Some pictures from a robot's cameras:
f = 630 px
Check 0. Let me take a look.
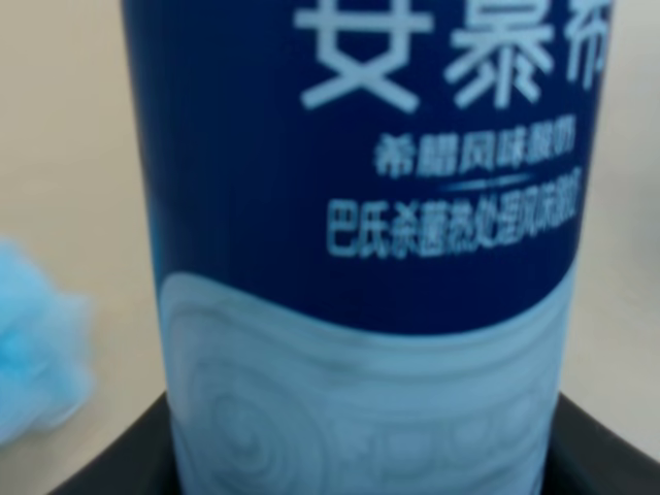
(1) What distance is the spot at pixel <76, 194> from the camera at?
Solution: 40 cm
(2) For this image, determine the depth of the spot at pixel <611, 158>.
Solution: 41 cm
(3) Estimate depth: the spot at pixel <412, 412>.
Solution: 7 cm
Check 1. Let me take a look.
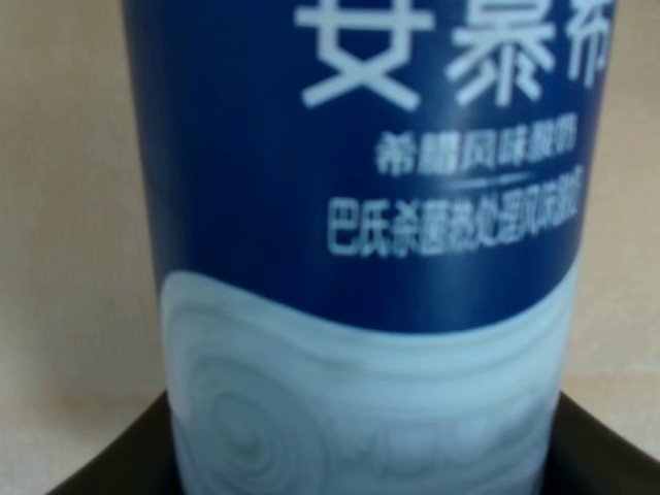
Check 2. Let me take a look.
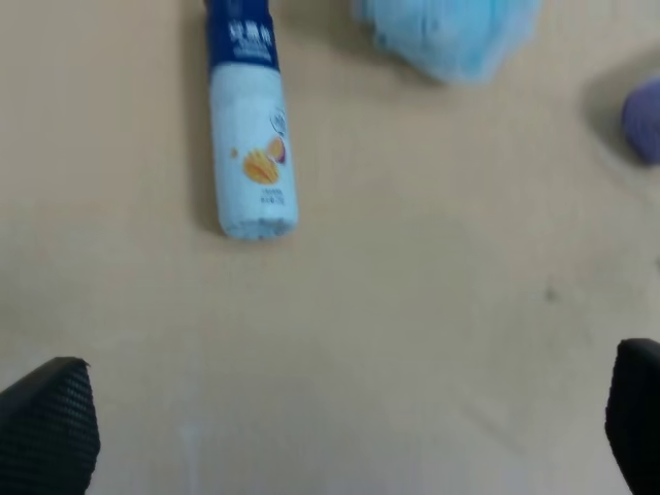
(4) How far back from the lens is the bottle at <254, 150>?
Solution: 38 cm
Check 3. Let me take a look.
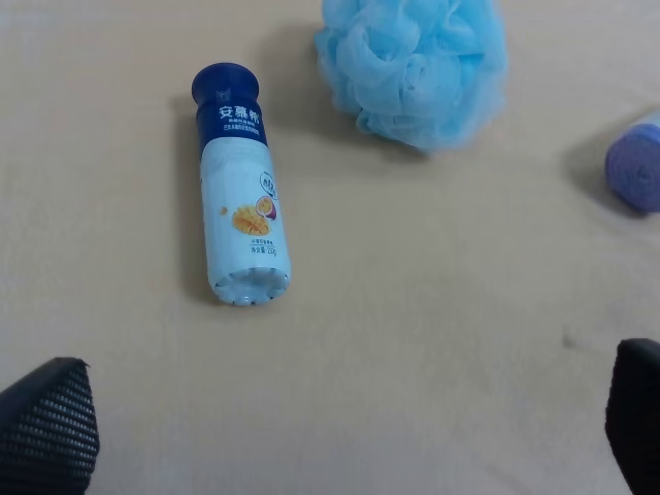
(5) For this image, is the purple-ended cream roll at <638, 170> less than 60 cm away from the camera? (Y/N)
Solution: Y
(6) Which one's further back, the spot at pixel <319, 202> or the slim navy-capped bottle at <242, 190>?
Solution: the spot at pixel <319, 202>
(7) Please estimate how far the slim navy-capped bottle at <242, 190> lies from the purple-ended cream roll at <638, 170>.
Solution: 27 cm
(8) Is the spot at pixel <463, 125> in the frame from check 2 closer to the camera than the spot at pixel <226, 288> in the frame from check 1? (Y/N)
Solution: N
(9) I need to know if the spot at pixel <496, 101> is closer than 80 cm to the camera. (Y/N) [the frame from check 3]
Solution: Y
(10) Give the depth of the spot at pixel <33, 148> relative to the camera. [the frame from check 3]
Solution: 45 cm
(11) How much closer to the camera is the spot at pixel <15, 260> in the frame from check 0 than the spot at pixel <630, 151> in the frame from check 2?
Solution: 8 cm
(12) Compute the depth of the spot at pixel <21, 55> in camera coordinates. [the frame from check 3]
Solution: 51 cm
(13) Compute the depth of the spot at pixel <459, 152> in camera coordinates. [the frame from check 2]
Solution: 45 cm
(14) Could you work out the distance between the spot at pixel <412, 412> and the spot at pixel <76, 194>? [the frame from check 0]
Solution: 38 cm
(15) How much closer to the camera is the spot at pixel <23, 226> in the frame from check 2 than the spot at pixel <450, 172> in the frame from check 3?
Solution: 6 cm
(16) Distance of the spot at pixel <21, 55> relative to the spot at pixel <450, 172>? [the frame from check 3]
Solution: 35 cm
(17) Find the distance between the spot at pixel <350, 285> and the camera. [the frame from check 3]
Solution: 41 cm
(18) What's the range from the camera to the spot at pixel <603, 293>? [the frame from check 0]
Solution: 39 cm
